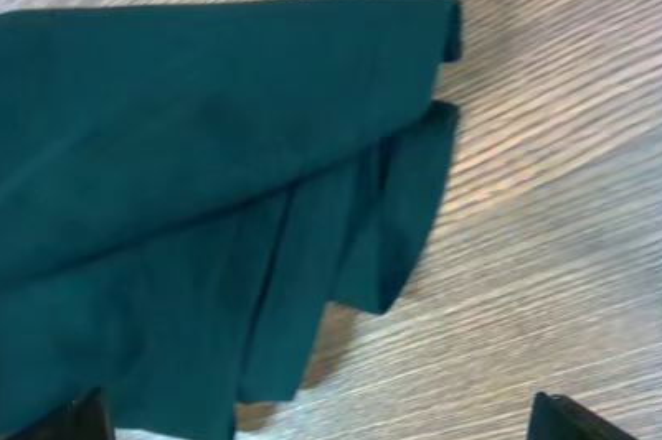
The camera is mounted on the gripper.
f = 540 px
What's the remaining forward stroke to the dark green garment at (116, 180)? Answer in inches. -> 4.6 in
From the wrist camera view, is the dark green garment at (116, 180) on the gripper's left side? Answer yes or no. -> Yes
